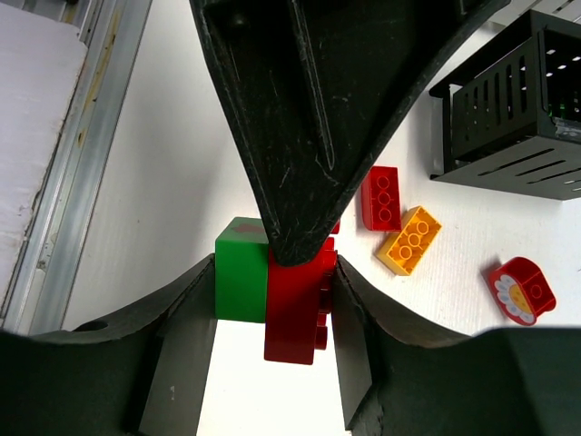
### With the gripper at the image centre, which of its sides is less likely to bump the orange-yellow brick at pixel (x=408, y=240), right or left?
Left

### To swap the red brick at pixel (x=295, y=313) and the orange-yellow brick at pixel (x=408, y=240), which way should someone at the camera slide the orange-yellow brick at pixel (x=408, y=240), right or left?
Left

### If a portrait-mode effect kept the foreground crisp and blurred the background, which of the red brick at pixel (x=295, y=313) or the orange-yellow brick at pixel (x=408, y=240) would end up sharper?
The red brick

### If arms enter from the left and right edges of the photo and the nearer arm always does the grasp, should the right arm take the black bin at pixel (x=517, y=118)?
Yes

